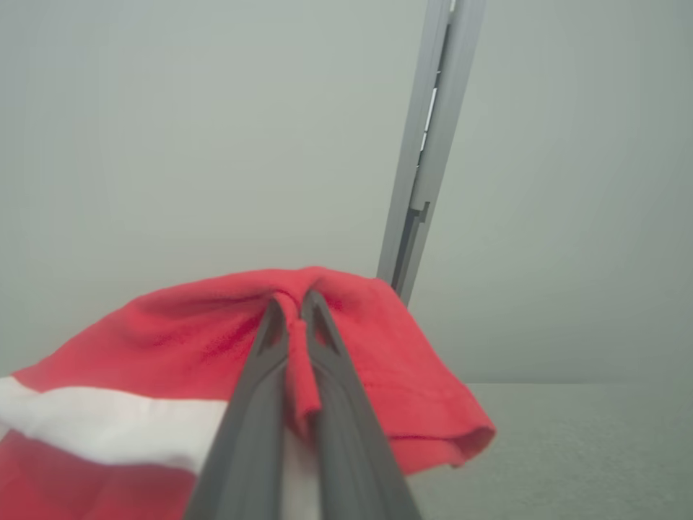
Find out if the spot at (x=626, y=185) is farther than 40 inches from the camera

No

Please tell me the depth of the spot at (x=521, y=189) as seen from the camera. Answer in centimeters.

~60.2 centimeters

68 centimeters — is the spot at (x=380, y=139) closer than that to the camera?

Yes

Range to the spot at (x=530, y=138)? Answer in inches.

~22.3 inches

